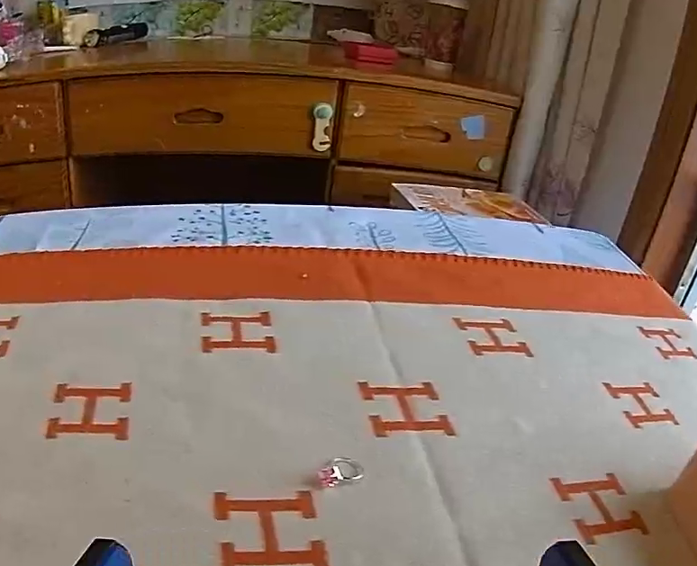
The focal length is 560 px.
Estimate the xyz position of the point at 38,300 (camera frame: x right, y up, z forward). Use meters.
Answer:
(-0.219, -0.004, 0.350)

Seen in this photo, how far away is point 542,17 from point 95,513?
104.4 centimetres

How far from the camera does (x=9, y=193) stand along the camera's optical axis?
3.068 feet

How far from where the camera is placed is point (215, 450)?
0.257 metres

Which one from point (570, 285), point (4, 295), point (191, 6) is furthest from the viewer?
point (191, 6)

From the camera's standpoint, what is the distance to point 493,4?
3.630 ft

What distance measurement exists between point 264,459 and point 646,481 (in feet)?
0.716

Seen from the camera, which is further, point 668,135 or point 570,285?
point 668,135

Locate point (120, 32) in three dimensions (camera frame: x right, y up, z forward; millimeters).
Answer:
(-539, 642, 1185)

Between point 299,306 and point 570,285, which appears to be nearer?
point 299,306

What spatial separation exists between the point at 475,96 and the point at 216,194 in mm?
534

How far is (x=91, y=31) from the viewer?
1.142 m

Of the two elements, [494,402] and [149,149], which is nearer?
[494,402]

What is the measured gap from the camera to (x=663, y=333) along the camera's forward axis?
426mm

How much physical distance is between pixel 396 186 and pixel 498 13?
531 mm

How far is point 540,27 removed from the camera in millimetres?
922

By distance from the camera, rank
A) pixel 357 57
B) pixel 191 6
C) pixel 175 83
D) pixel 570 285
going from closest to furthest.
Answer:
1. pixel 570 285
2. pixel 175 83
3. pixel 357 57
4. pixel 191 6

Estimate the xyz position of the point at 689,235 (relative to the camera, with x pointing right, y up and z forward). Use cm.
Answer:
(60.4, 11.5, 85.8)

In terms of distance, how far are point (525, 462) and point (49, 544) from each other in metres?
0.243

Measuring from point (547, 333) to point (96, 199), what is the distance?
0.944m

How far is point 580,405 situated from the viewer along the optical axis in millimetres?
325

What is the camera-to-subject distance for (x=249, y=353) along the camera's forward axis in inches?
12.88

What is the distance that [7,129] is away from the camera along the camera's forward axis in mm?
874
